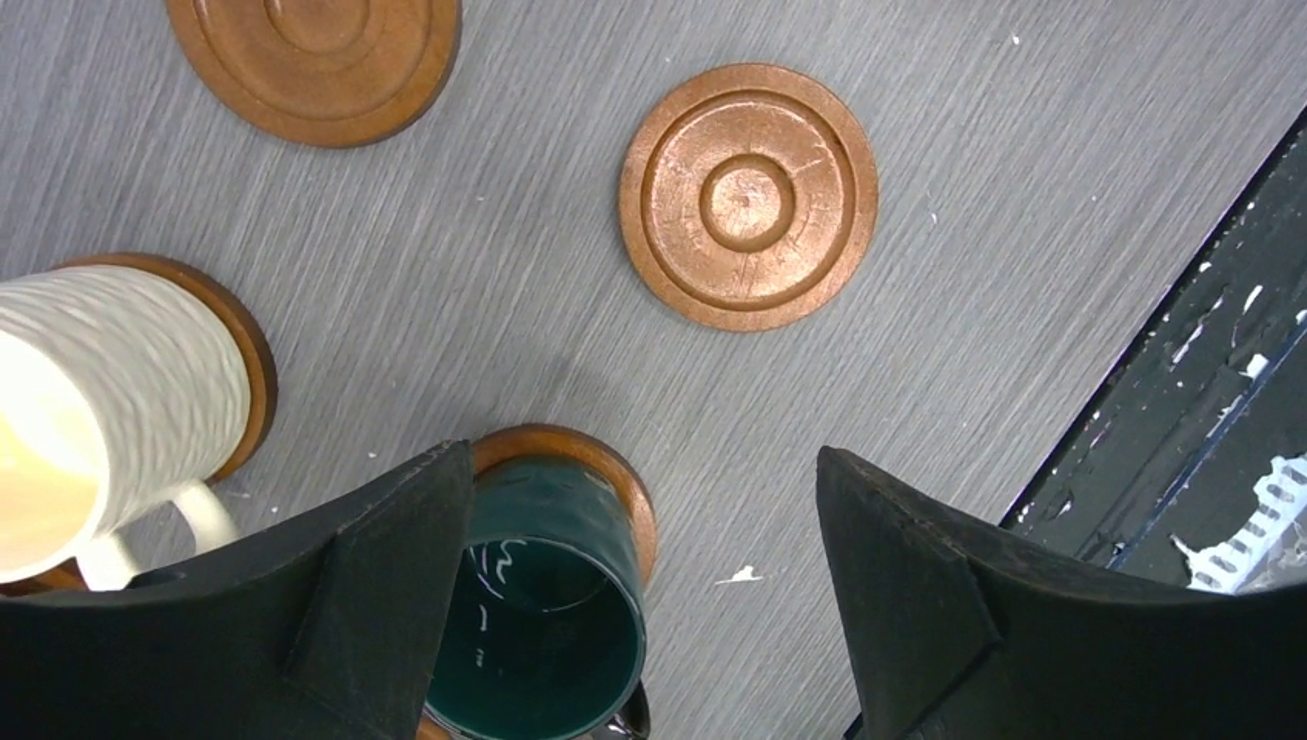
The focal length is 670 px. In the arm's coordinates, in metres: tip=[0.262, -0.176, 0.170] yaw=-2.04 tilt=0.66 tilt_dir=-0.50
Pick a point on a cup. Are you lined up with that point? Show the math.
Cup: at (137, 376)
Going straight down, the gripper lands at: (638, 341)
Gap right in the picture: about -0.171 m
Gap up in the picture: about -0.001 m
Picture right, in the arm's axes = (cos(yaw), sin(yaw)) = (cos(-2.04), sin(-2.04)) = (-0.452, -0.892)
Picture up, in the arm's axes = (-sin(yaw), cos(yaw)) = (0.892, -0.452)
Move = gap right * picture right + gap up * picture up = -0.171 * (-0.452, -0.892) + (-0.001) * (0.892, -0.452) = (0.076, 0.153) m
Goal = tip + move = (0.262, -0.176) + (0.076, 0.153) = (0.338, -0.023) m
Length of the move = sqrt(0.076^2 + 0.153^2) = 0.171 m
Lined up (within 0.02 m)? 0.171 >= 0.02, so no
